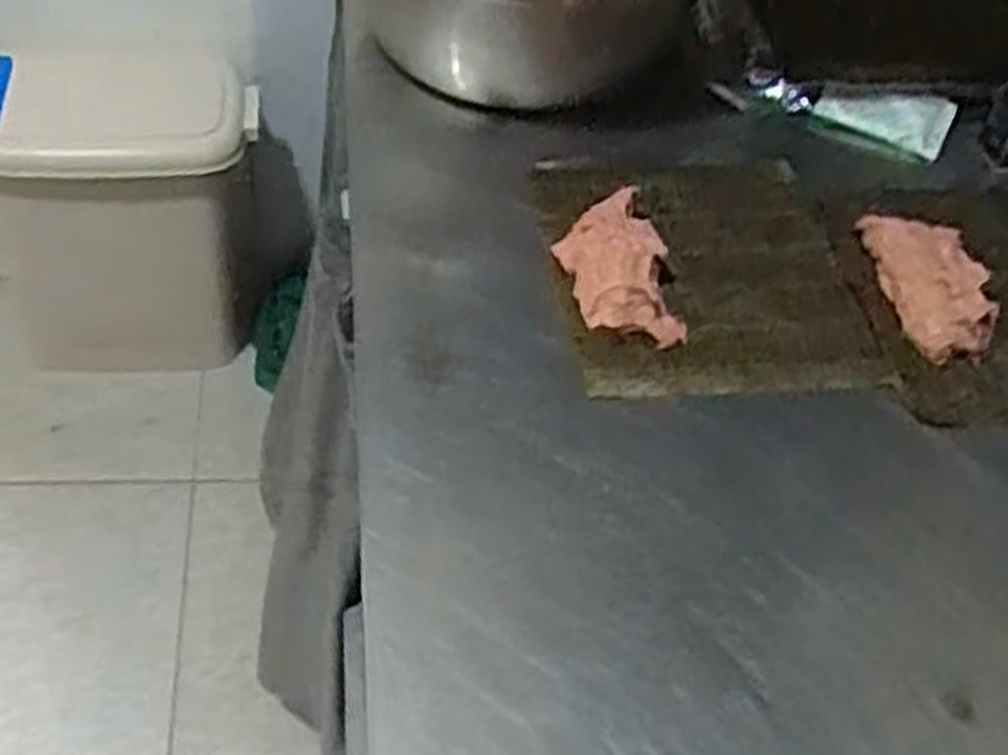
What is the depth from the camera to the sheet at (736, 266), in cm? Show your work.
Edges: (536, 166), (892, 381)
Real span across the line of sight ≈ 25.9 cm
Span in pixels = √((892 − 536)² + (381 − 166)²) = 416 px
Focal length ≈ 1140 px
Depth = focal length × real span ÷ span in pixels = 1140 × 25.9 ÷ 416 = 71.0 cm
